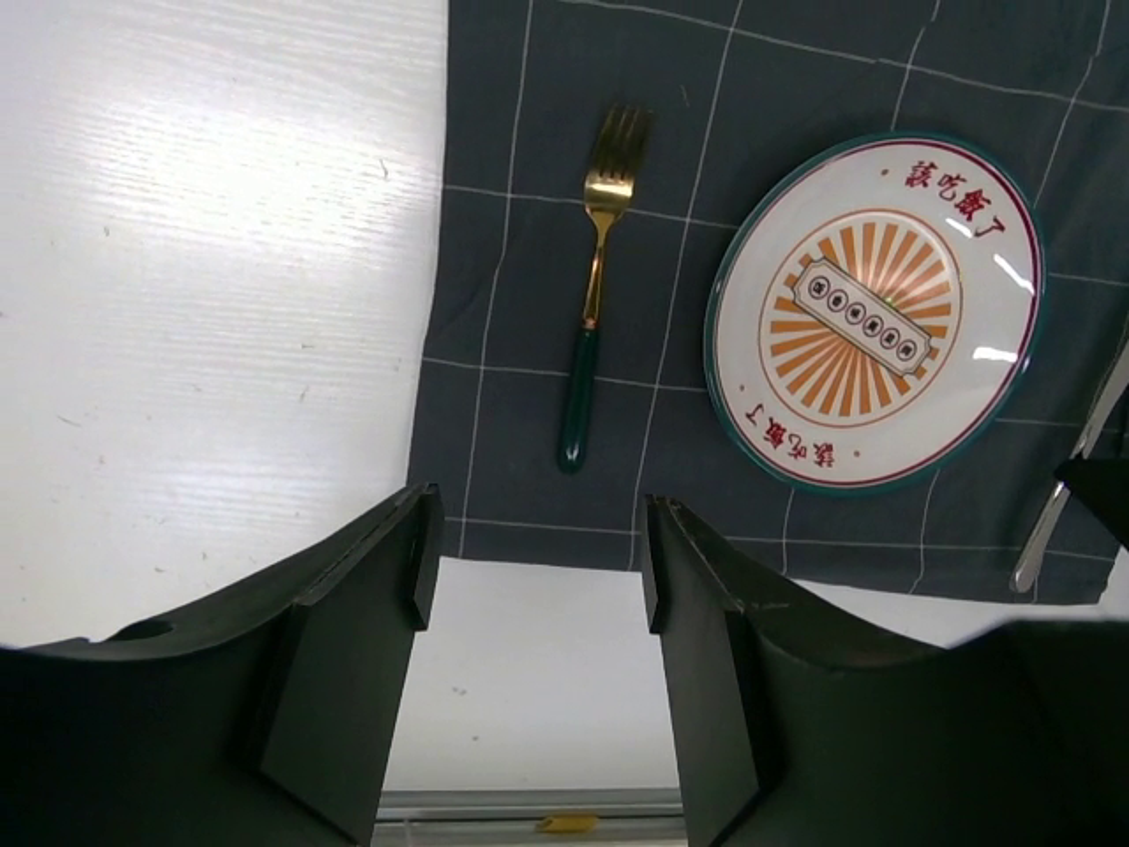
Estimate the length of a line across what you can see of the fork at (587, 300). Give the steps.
Actual size ≈ 18.2 cm
Edge pixels: (557, 457), (626, 108)
Size in pixels = √((626 - 557)² + (457 - 108)²) = 356 px
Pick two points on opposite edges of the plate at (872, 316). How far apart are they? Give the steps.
Actual size ≈ 19.6 cm
Edge pixels: (757, 461), (990, 162)
Size in pixels = √((990 - 757)² + (461 - 162)²) = 379 px
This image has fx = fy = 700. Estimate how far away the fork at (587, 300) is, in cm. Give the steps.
Distance = focal length · actual size / size in pixels = 700 · 18.2 / 356 = 35.8 cm
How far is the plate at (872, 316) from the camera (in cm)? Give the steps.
Distance = focal length · actual size / size in pixels = 700 · 19.6 / 379 = 36.2 cm
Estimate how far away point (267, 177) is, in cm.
32.4
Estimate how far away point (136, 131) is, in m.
0.310
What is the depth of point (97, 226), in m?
0.321
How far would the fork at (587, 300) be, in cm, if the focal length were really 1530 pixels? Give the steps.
Distance = focal length · actual size / size in pixels = 1530 · 18.2 / 356 = 78.2 cm
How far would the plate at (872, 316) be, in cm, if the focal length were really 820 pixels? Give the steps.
Distance = focal length · actual size / size in pixels = 820 · 19.6 / 379 = 42.4 cm
